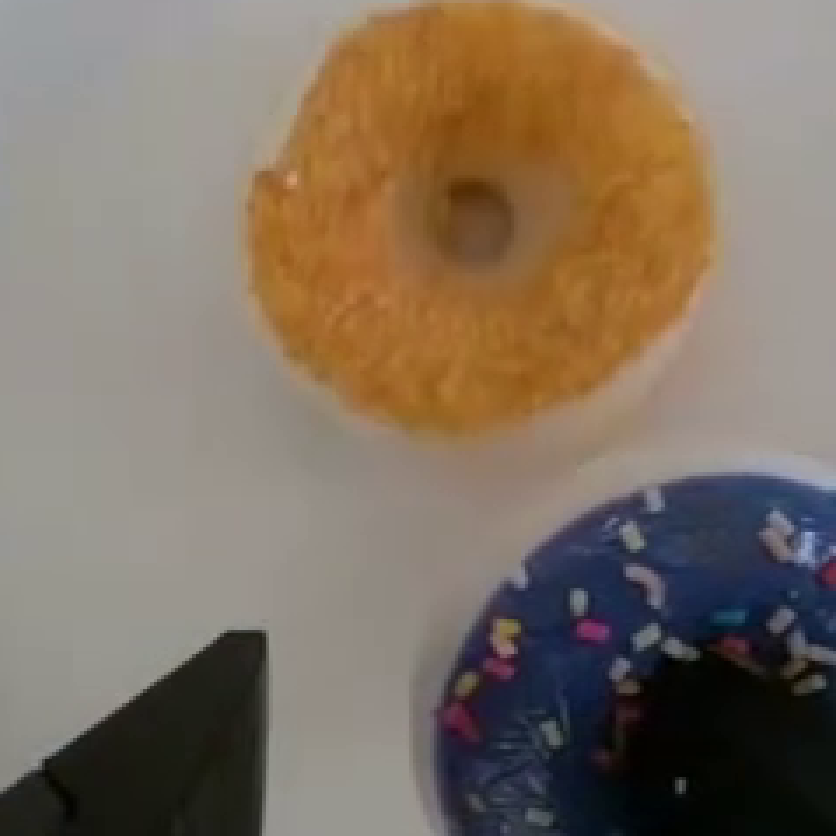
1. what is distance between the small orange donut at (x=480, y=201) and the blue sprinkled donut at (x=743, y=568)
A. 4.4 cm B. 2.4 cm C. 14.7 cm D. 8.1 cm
A
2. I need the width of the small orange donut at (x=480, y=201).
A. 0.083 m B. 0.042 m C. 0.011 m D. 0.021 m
B
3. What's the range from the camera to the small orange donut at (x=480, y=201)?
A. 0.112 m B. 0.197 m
A
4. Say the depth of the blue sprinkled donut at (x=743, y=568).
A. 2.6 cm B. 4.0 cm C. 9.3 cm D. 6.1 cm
C
